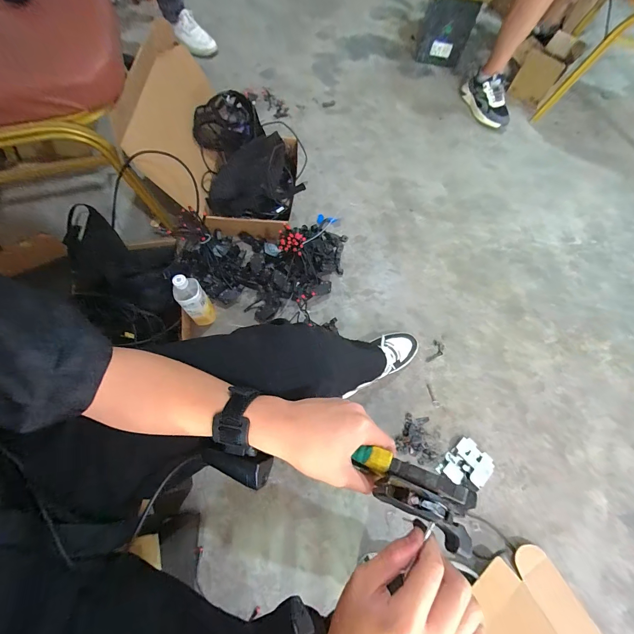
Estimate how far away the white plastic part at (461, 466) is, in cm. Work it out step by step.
Edges: (446, 451), (488, 481)
True span ~ 12.4 cm
Apparent span = sqrt((488 - 446)**2 + (481 - 451)**2) = 52 px
Focal length ~ 320 px
Distance from the camera = focal length * true span / apparent span = 320 * 12.4 / 52 = 76.3 cm
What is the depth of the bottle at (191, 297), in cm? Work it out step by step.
Edges: (176, 275), (209, 325)
True span ~ 15.0 cm
Apparent span = sqrt((209 - 176)**2 + (325 - 275)**2) = 60 px
Distance from the camera = focal length * true span / apparent span = 320 * 15.0 / 60 = 80.0 cm
